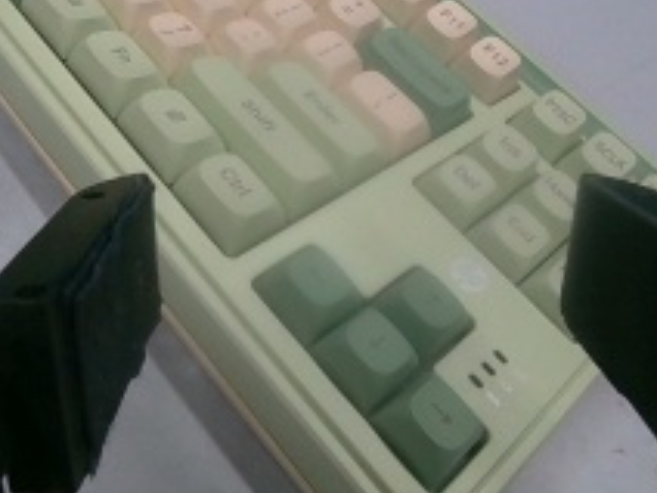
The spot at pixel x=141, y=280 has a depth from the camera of 4 in.
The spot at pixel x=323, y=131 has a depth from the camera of 7 in.
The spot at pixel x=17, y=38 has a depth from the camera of 7 in.
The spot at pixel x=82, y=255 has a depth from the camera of 3 in.
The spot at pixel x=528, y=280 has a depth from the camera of 7 in.
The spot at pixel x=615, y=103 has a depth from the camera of 12 in.
